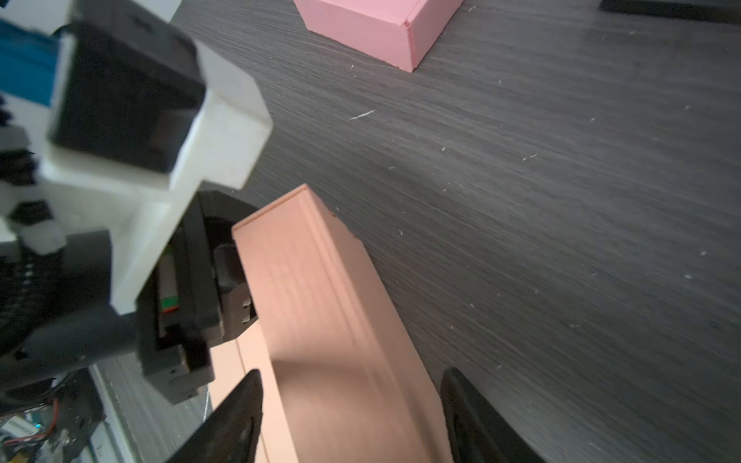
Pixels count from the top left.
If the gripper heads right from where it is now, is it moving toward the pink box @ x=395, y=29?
Yes
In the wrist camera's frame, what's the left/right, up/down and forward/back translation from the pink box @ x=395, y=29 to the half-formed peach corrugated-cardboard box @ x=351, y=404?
33 mm to the left, 206 mm down, 113 mm back
